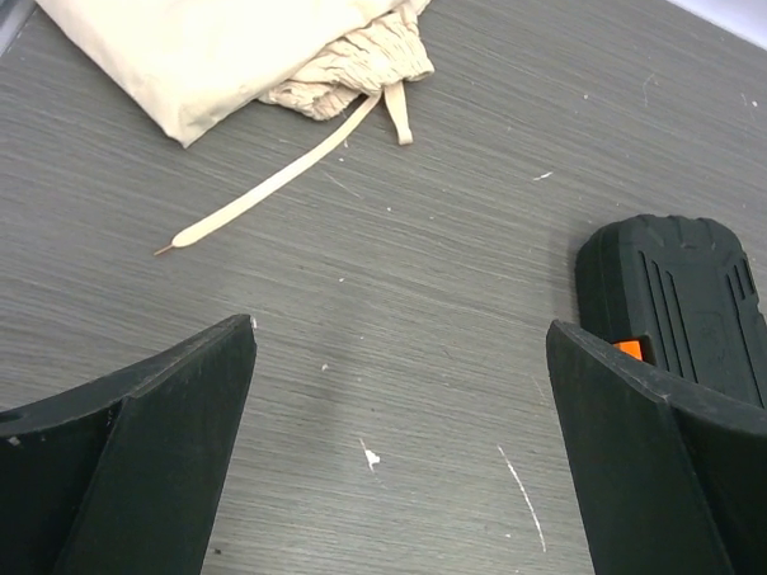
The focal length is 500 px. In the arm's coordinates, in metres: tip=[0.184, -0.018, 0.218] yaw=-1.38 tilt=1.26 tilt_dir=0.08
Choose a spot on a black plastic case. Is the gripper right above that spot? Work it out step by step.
Black plastic case: at (662, 282)
Going straight down, the gripper lands at: (302, 401)
Offset right in the picture ≈ 0.256 m
Offset up in the picture ≈ 0.091 m
Picture right, in the arm's axes = (cos(yaw), sin(yaw)) = (cos(-1.38), sin(-1.38)) = (0.190, -0.982)
Picture up, in the arm's axes = (-sin(yaw), cos(yaw)) = (0.982, 0.190)
Move = offset right × picture right + offset up × picture up = 0.256 × (0.190, -0.982) + 0.091 × (0.982, 0.190) = (0.138, -0.234) m
Goal = tip + move = (0.184, -0.018) + (0.138, -0.234) = (0.322, -0.252) m
Length of the move = √(0.138² + (-0.234)²) = 0.272 m
Lined up (within 0.02 m)? 0.272 ≥ 0.02, so no
